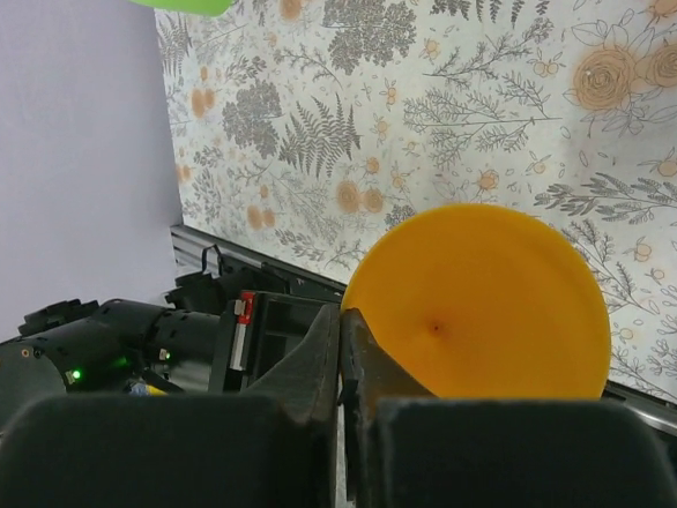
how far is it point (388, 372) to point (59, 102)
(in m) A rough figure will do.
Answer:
About 0.88 metres
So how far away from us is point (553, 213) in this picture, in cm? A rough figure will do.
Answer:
About 37 centimetres
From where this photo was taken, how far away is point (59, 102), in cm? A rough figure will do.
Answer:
About 77 centimetres
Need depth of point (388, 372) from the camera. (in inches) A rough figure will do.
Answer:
About 3 inches
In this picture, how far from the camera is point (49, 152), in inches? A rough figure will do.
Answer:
About 31 inches
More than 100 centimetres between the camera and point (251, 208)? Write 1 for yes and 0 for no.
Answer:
0
